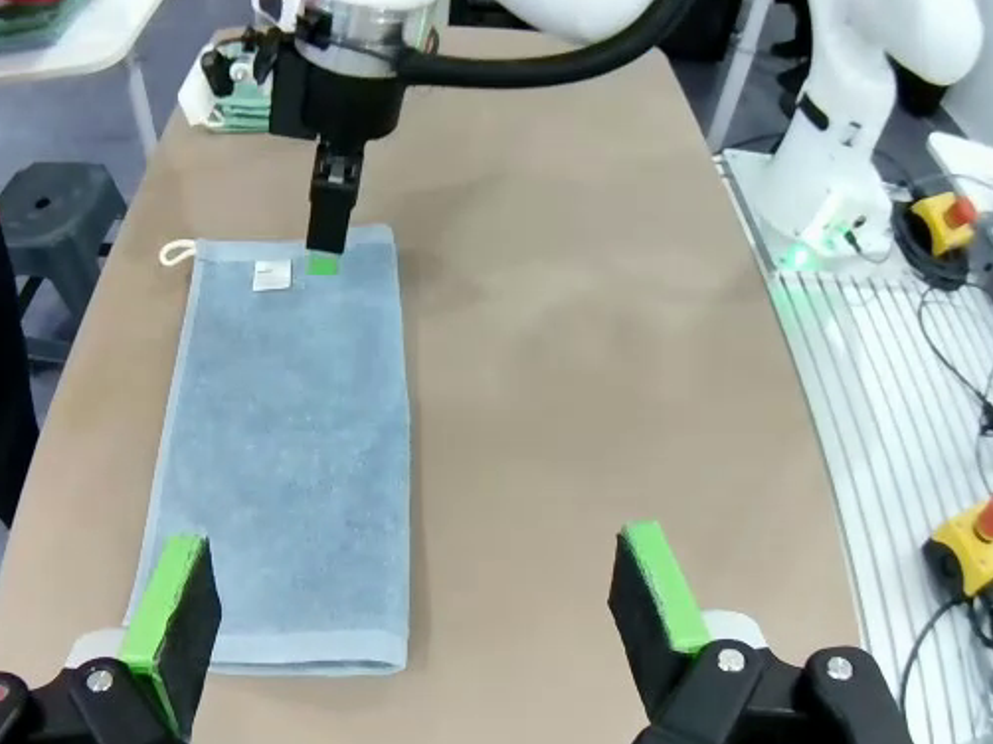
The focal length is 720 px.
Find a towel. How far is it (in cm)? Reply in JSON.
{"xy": [285, 438], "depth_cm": 49.9}
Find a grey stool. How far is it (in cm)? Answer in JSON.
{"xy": [56, 208], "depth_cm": 132.3}
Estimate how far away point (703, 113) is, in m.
2.336
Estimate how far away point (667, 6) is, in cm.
35.8
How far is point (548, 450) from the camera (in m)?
0.499
